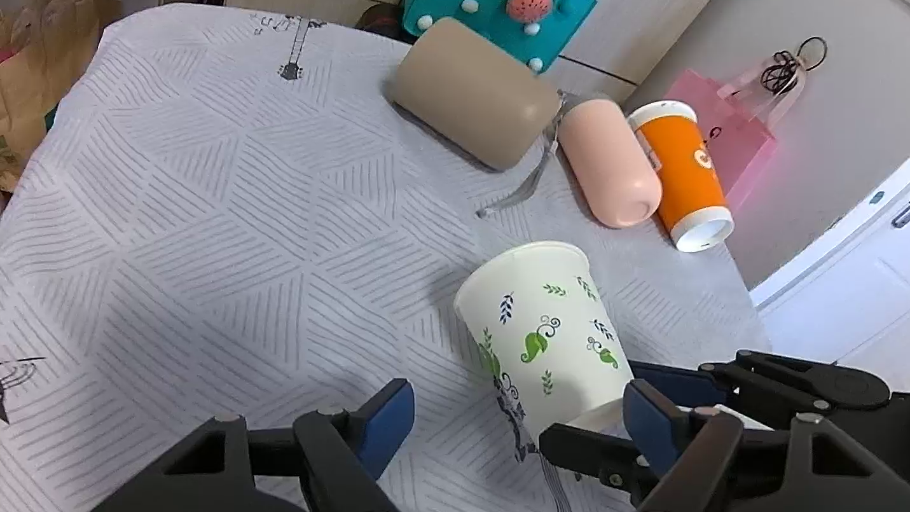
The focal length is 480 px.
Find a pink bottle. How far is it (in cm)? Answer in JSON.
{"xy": [611, 165], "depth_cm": 35.3}
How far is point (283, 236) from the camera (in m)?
0.22
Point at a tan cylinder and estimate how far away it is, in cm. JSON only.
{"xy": [474, 95], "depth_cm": 29.6}
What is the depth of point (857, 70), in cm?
69.2
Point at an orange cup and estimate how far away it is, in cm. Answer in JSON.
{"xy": [687, 171], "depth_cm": 40.7}
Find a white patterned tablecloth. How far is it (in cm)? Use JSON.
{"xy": [210, 215], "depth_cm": 20.5}
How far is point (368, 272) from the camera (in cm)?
24.0
